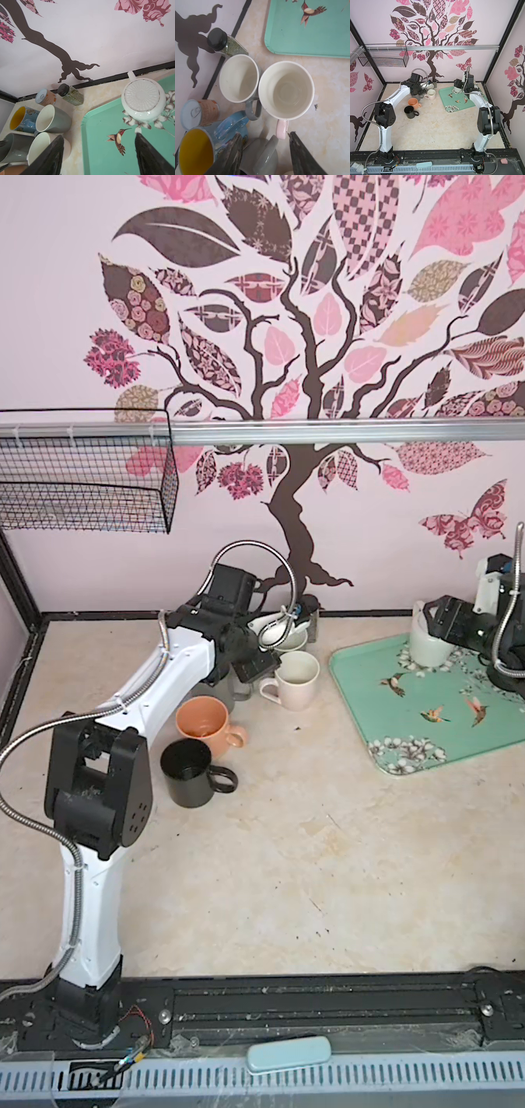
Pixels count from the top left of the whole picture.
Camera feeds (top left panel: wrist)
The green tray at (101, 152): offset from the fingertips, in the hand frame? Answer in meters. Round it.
Right: 0.01 meters; down: 0.21 meters; forward: 0.10 meters.
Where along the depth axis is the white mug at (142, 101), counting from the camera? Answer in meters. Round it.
0.21 meters.
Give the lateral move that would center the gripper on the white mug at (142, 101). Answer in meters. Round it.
Right: 0.10 meters.
